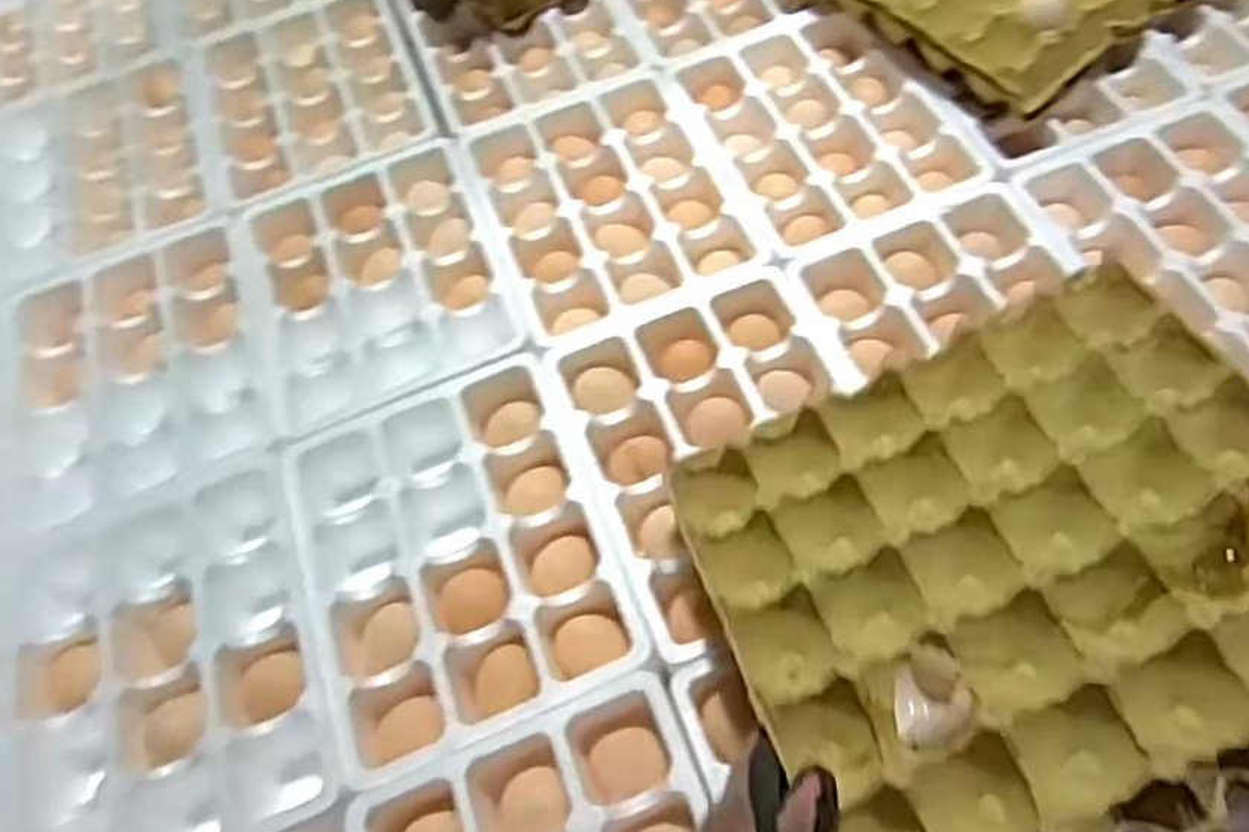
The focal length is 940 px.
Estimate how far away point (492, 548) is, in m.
0.588
